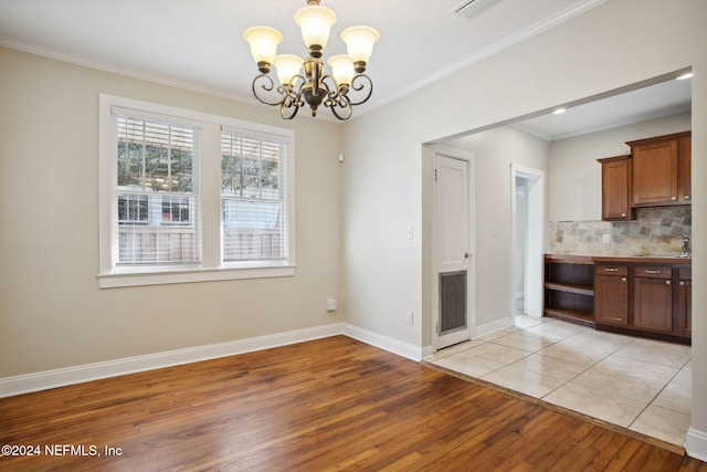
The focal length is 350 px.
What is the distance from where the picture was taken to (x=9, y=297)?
9.40ft

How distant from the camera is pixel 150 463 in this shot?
2.00 metres

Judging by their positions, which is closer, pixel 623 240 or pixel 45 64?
pixel 45 64

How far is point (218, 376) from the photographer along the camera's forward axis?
326 cm

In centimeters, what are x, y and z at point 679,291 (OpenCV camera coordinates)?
(379, 64, 410)

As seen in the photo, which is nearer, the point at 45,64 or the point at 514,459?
the point at 514,459

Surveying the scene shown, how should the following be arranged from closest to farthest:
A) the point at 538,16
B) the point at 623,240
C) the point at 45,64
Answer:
the point at 538,16
the point at 45,64
the point at 623,240

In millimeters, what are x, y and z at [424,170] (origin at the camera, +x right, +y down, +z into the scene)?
(743, -680, 3686)

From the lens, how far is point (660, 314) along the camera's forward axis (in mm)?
4238

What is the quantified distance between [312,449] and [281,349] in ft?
6.48

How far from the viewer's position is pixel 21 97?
9.55 feet

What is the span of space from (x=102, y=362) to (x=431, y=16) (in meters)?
3.98

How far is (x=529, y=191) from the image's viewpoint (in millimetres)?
5738

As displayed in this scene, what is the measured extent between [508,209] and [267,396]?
12.7 ft

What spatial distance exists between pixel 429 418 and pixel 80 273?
3.17 meters

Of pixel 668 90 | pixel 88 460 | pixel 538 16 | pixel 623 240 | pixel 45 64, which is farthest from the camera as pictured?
pixel 623 240

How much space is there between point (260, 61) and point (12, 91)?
242 cm

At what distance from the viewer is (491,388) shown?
2.98 m

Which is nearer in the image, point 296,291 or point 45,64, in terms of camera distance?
point 45,64

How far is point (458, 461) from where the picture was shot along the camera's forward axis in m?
2.02

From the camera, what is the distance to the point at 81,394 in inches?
113

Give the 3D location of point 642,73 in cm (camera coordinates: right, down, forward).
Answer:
(177, -99, 216)

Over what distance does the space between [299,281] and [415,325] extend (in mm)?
1513
